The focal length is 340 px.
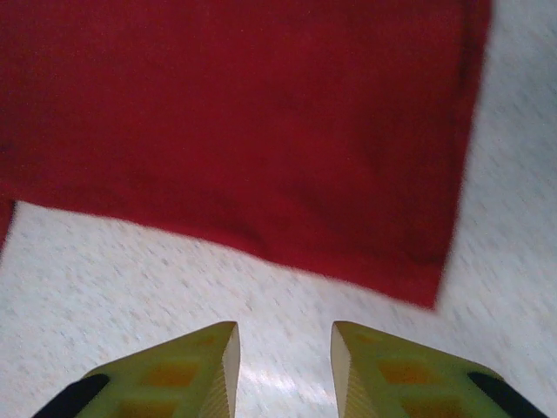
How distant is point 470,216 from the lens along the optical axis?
177 millimetres

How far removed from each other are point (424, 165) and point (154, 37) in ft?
0.72

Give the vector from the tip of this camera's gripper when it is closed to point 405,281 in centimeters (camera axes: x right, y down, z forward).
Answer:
(6.6, 0.2, 8.9)

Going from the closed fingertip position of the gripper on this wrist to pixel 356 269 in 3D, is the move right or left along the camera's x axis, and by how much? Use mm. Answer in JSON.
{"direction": "right", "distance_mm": 42}

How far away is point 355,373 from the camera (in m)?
0.07

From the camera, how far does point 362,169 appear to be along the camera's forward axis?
197 mm

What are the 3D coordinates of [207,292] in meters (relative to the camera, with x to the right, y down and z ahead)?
(-0.050, 0.055, 0.237)

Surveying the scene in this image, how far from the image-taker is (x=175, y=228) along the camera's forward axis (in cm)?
24.6

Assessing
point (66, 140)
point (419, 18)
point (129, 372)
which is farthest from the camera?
point (66, 140)

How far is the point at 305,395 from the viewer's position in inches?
8.03

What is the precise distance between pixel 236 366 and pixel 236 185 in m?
0.15

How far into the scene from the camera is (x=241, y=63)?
0.23 meters

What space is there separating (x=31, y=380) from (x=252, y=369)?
23.0cm

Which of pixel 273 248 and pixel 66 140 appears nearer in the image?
pixel 273 248

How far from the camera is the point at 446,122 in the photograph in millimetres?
183

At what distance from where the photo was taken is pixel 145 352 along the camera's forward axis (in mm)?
72

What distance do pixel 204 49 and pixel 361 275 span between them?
7.38 inches

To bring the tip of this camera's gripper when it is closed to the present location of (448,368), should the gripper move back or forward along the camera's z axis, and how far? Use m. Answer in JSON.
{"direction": "back", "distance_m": 0.029}

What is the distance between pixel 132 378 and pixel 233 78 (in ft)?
0.67

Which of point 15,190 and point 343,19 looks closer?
point 343,19

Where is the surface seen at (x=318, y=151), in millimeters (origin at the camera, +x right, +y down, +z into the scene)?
(24, -37, 205)

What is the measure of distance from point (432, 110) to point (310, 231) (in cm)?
9.6

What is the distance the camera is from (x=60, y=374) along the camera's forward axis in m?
0.29

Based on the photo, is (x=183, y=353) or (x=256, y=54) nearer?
(x=183, y=353)

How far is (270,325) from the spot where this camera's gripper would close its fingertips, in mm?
129

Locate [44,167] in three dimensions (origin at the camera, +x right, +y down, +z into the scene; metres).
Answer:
(-0.211, -0.040, 0.303)

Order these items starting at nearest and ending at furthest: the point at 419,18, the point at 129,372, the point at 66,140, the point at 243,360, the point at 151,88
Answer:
the point at 129,372 < the point at 419,18 < the point at 243,360 < the point at 151,88 < the point at 66,140
